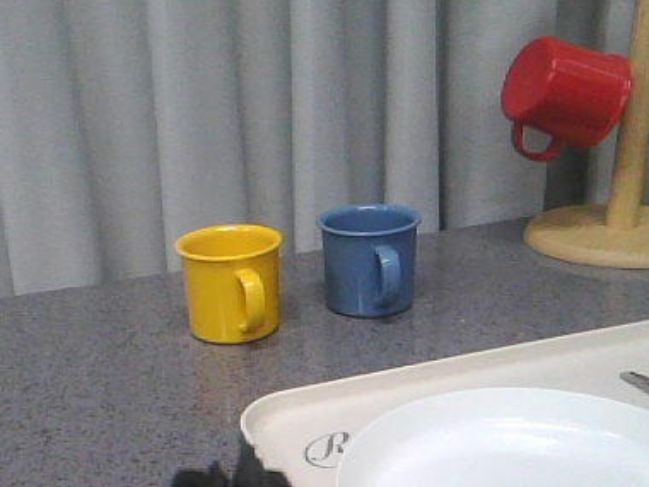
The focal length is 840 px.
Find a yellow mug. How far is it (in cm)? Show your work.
Pixel: (229, 258)
Edges: (185, 283), (279, 283)
Size in the image = 279 - 185 = 94 px
Actual size: about 6.8 cm
Depth = focal length * actual size / size in the image = 840 * 6.8 / 94 = 60.8 cm
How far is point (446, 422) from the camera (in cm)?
46.2
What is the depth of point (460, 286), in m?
0.68
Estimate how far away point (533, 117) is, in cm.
68.0
